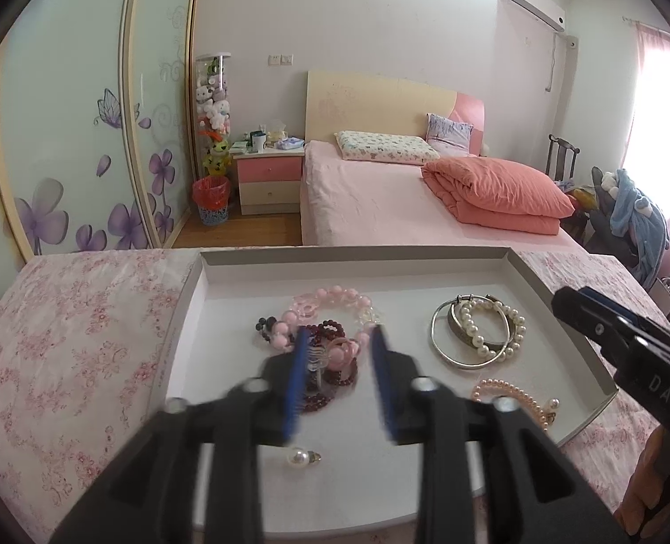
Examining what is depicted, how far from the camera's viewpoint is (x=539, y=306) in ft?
0.707

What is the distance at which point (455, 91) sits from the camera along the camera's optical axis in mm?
1661

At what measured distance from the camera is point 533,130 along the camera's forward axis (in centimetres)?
192.1

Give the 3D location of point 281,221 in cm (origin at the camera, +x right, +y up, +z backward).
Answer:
(-35.8, 33.3, -176.6)

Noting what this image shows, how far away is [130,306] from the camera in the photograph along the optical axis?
0.657 ft

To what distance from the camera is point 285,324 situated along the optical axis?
18.7cm

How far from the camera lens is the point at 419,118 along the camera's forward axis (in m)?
1.771

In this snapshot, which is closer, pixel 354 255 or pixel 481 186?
pixel 354 255

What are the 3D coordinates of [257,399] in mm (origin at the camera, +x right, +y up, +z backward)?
(-23, -37, -71)

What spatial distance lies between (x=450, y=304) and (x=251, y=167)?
1.680 m

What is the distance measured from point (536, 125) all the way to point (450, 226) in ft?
7.286

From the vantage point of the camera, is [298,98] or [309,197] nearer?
[309,197]

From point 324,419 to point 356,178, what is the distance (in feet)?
4.201

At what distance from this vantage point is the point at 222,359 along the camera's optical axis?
173mm

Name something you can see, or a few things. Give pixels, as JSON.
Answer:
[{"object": "dark red bead bracelet", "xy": [327, 384]}, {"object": "pink bead bracelet", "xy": [336, 299]}]

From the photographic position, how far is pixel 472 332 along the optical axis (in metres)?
0.187

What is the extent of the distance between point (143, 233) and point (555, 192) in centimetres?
210.2

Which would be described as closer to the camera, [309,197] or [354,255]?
[354,255]
